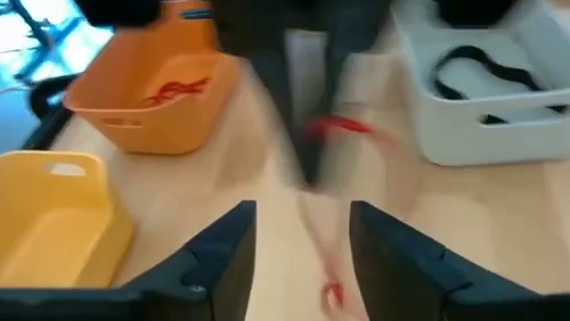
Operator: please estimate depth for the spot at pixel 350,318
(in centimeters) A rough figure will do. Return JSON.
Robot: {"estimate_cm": 25}
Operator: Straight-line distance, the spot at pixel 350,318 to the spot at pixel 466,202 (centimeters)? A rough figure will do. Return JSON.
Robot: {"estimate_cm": 13}
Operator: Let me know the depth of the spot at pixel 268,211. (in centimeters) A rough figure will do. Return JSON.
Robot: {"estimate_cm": 32}
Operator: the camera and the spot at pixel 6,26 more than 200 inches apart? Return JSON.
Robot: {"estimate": false}
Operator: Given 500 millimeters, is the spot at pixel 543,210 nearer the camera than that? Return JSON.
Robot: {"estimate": true}
